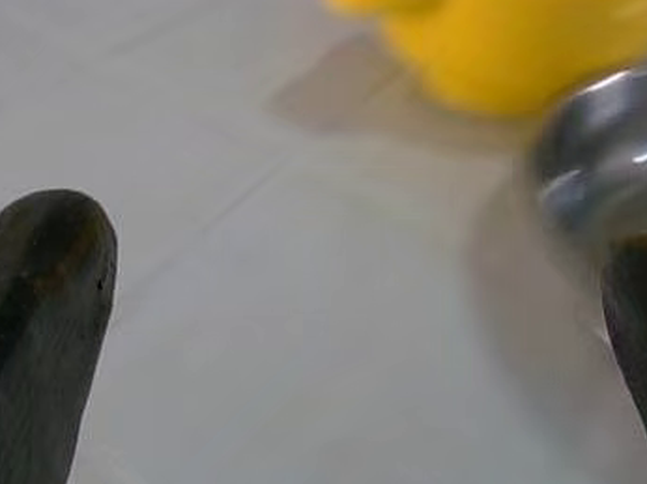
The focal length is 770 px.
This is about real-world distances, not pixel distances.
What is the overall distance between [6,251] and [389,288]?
134mm

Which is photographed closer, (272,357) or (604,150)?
(272,357)

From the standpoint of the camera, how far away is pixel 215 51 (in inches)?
12.26

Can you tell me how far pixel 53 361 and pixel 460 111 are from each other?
0.706 ft

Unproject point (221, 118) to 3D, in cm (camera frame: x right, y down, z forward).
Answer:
(-3.7, -4.5, 27.0)

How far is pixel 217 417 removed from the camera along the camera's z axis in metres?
0.170

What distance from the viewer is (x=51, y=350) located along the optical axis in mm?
76

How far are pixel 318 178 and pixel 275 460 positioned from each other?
0.103 metres

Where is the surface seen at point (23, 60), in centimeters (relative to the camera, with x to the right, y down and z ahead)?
(-12.4, -7.5, 30.6)

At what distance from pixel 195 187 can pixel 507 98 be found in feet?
0.340

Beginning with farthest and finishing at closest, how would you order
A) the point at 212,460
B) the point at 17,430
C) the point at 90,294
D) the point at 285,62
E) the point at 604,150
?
1. the point at 285,62
2. the point at 604,150
3. the point at 212,460
4. the point at 90,294
5. the point at 17,430

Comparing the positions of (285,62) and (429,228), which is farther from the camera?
(285,62)

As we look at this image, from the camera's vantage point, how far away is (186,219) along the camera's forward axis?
224mm

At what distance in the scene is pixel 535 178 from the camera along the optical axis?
19.8cm

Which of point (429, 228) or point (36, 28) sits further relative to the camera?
point (36, 28)

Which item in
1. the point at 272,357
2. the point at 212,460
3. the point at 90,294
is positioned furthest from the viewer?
the point at 272,357

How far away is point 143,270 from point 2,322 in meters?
0.141

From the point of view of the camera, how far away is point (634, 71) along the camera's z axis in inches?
8.87

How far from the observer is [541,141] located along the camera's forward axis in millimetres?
208

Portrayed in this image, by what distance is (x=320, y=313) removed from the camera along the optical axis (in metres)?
0.196

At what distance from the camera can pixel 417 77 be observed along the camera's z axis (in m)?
0.289

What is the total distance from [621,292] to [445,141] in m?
0.162

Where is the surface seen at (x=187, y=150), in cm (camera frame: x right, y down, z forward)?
(-4.6, -3.1, 25.4)
